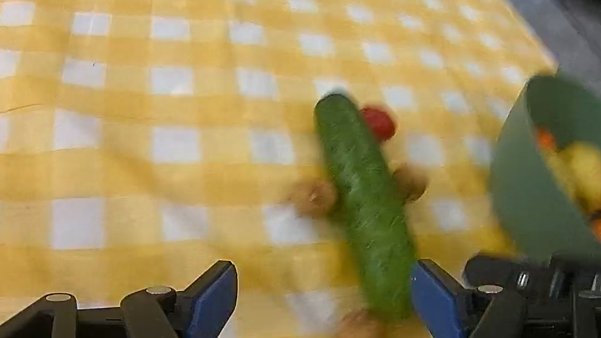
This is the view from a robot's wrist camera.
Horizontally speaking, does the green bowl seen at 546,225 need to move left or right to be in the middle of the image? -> left
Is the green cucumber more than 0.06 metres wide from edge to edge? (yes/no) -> no
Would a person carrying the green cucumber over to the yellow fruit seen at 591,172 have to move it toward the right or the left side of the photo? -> right
